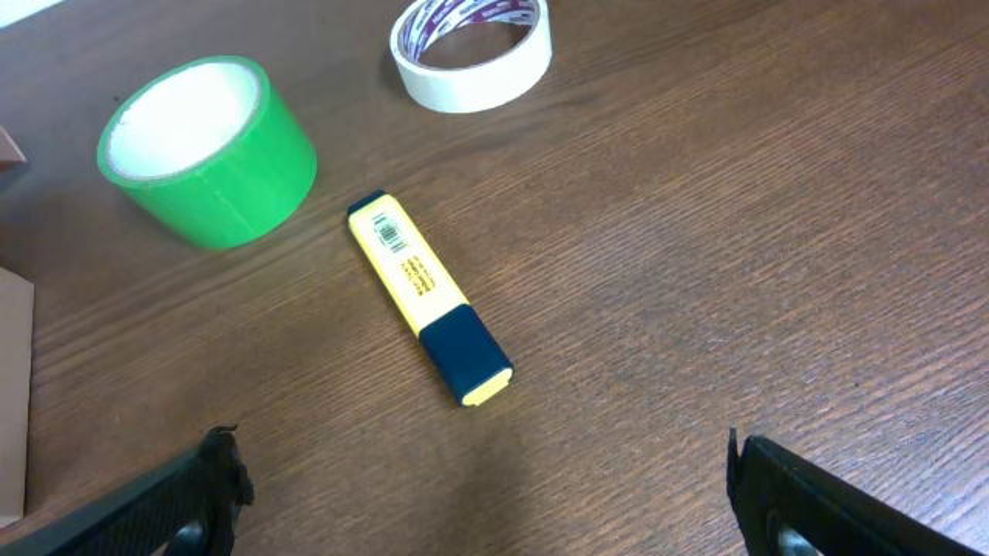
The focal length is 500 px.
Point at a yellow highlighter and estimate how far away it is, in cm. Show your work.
Pixel: (472, 362)
Edge pixels: (402, 313), (451, 281)
Apparent size = sqrt((451 - 402)^2 + (313 - 281)^2) = 59 px
True size ≈ 2.4 cm
Depth = focal length * true size / apparent size = 500 * 2.4 / 59 = 20.3 cm
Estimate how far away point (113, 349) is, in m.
0.24
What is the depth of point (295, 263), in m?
0.25
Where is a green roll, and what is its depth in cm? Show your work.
Pixel: (214, 118)
Edge pixels: (155, 79), (258, 236)
Apparent size = sqrt((258 - 155)^2 + (236 - 79)^2) = 188 px
True size ≈ 9.8 cm
Depth = focal length * true size / apparent size = 500 * 9.8 / 188 = 26.1 cm
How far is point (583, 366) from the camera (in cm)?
19.5
